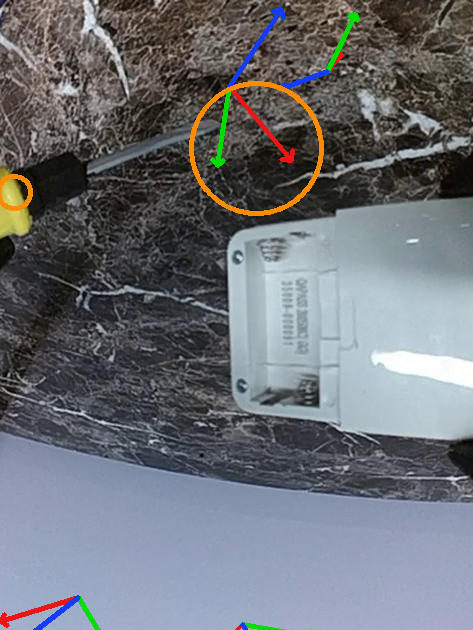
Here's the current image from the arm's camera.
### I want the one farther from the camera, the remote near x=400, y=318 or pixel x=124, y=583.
pixel x=124, y=583

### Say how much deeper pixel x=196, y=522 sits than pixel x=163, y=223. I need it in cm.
31.5 cm

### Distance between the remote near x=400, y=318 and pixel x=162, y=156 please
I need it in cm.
18.8 cm

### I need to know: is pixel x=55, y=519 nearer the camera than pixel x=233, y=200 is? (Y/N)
N

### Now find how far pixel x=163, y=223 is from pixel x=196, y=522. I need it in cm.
47.9 cm

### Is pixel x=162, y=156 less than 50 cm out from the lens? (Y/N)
Y

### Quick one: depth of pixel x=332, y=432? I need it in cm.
42.4 cm

